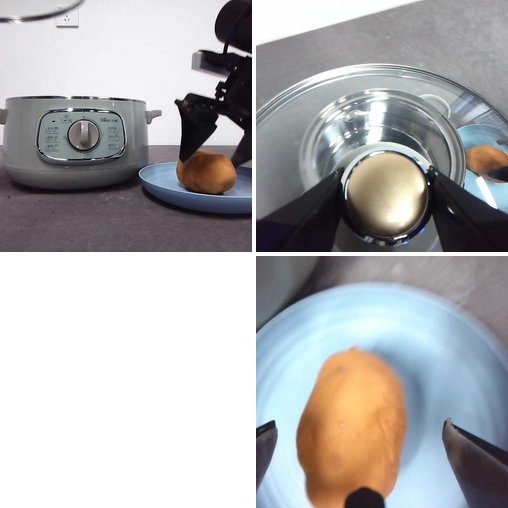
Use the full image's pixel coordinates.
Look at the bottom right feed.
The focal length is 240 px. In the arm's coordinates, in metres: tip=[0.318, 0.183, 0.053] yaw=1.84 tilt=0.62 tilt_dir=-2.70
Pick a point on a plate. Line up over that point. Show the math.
Plate: at (441, 350)
Where the gripper would land: (360, 426)
Error right in the image ≈ 0.054 m
Error up in the image ≈ 0.056 m
Image right, in the arm's axes = (cos(yaw), sin(yaw)) = (cos(1.84), sin(1.84)) = (-0.266, 0.964)
Image up, in the arm's axes = (-sin(yaw), cos(yaw)) = (-0.964, -0.266)
Move = error right × image right + error up × image up = 0.054 × (-0.266, 0.964) + 0.056 × (-0.964, -0.266) = (-0.068, 0.037) m
Goal = tip + move = (0.318, 0.183) + (-0.068, 0.037) = (0.250, 0.220) m
Distance to move = √((-0.068)² + 0.037²) = 0.077 m
Lined up to begin with (within 0.02 m)? 0.077 ≥ 0.02, so no
